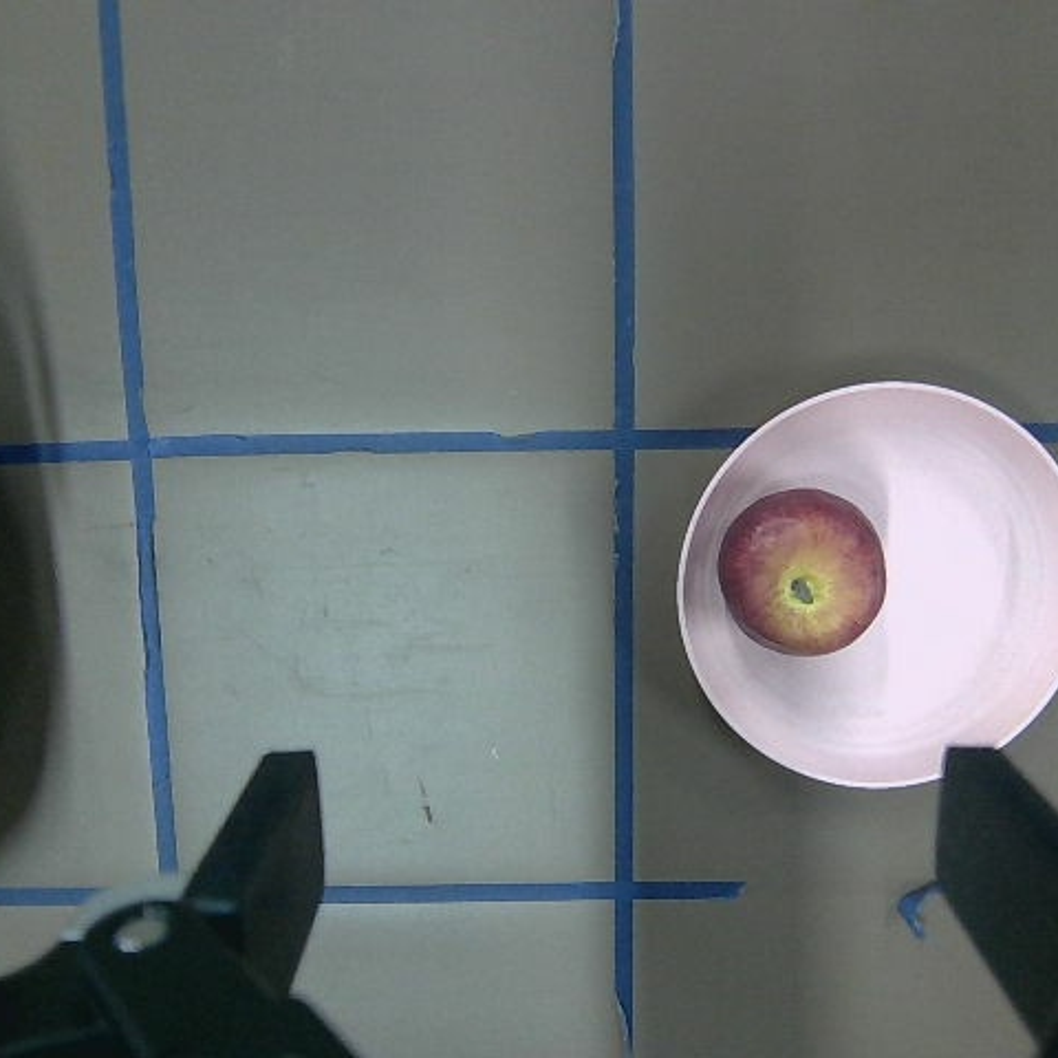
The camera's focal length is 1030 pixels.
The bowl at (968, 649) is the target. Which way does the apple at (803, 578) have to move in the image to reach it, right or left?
right
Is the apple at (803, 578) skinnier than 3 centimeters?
no
